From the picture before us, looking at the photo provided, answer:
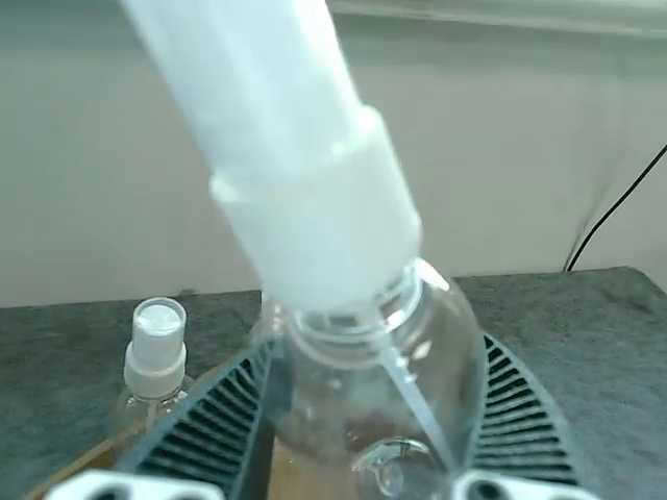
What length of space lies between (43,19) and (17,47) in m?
0.027

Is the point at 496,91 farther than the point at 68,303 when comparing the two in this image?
No

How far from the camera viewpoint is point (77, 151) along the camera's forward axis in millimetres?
347

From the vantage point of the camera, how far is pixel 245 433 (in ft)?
0.301

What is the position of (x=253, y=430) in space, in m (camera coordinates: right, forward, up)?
(-0.018, 0.092, -0.035)

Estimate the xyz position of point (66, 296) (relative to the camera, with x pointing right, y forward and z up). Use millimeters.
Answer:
(-242, 409, -39)

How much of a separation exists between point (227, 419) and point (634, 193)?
45.1cm

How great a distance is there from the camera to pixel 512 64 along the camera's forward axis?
0.349 metres

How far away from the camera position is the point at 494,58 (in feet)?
1.133

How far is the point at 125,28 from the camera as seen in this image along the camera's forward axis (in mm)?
306

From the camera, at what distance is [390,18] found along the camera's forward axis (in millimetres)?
321

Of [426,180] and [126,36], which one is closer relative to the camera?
[126,36]

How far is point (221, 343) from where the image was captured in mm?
382

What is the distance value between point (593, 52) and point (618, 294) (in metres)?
0.225

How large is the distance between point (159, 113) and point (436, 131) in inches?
8.16

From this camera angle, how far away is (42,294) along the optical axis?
402 mm

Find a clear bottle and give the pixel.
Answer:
(375, 400)

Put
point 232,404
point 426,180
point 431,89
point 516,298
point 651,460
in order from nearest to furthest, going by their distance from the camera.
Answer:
point 232,404
point 651,460
point 431,89
point 426,180
point 516,298
